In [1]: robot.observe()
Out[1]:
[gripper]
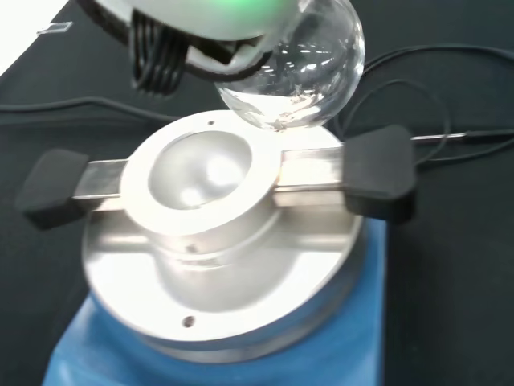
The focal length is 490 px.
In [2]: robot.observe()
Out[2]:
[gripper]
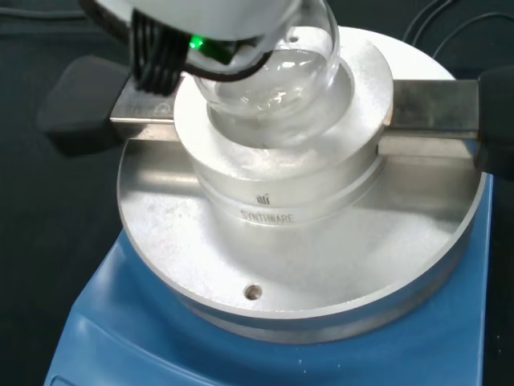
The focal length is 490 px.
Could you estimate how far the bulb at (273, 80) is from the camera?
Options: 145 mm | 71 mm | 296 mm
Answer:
145 mm
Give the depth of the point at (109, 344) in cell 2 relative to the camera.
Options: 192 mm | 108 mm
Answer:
192 mm
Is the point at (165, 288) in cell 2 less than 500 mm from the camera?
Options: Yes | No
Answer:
Yes
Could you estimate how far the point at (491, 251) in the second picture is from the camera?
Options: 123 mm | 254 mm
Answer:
254 mm
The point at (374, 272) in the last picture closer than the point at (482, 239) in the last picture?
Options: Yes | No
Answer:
Yes
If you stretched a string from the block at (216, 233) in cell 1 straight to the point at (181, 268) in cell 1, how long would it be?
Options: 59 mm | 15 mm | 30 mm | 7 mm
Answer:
30 mm
